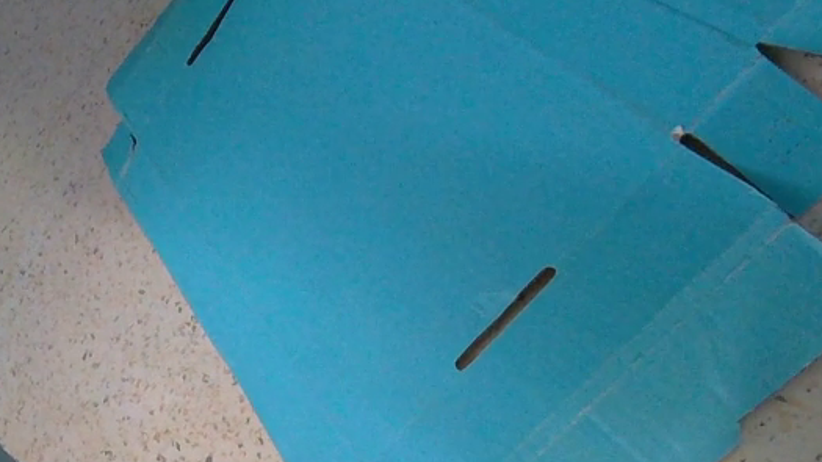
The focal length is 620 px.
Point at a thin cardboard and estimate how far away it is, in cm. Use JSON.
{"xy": [393, 115], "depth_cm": 21.9}
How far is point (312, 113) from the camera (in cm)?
24.1
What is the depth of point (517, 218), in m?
0.185
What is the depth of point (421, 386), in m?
0.192
